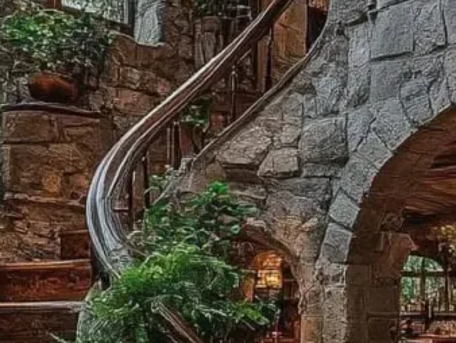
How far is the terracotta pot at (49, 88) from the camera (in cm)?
544.1
